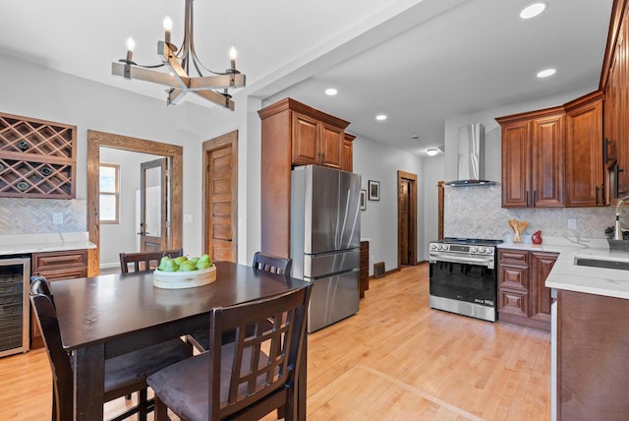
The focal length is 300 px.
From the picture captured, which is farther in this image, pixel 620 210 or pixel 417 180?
pixel 417 180

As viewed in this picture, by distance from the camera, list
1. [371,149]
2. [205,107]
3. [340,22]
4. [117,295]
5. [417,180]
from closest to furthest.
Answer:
[117,295] → [340,22] → [205,107] → [371,149] → [417,180]

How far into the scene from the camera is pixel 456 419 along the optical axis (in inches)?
71.5

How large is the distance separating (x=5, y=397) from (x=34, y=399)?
0.20 metres

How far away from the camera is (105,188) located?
597 cm

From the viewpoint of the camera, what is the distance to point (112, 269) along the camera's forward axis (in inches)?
228

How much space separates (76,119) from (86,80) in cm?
47

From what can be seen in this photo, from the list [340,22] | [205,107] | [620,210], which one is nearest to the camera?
[340,22]

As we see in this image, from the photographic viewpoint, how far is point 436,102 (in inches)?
151

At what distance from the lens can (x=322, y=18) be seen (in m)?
2.28

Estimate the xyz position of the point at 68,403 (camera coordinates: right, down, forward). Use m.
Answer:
(-0.93, 0.73, 1.14)

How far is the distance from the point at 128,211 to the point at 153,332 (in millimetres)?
5992

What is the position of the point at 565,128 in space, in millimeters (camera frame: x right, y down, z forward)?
(2720, -889, 3264)

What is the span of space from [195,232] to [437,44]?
363 centimetres

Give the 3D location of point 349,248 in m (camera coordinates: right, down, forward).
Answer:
(0.41, 0.44, 3.51)

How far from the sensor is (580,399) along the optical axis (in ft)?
4.58

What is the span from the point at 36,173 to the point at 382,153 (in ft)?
16.9

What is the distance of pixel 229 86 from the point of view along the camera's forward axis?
1.70m

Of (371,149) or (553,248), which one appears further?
(371,149)

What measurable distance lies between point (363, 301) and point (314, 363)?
187 centimetres

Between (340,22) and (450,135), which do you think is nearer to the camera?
(340,22)

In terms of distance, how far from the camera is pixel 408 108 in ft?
13.3

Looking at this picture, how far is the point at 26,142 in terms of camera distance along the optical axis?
9.52 feet
